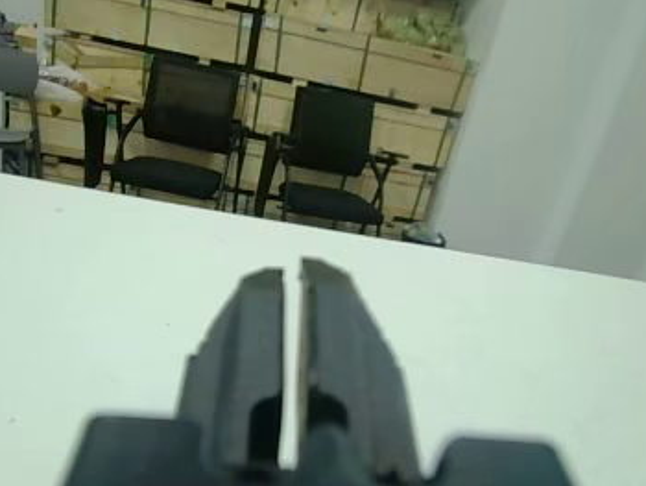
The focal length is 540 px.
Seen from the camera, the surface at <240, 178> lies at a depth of 253.8 centimetres.
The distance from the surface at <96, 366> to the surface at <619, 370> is 39.0 centimetres.
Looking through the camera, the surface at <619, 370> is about 43.7 centimetres away.
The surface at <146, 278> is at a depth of 40.9 centimetres.
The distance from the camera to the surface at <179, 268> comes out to 44.2 centimetres.
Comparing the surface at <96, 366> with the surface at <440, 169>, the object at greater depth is the surface at <440, 169>.
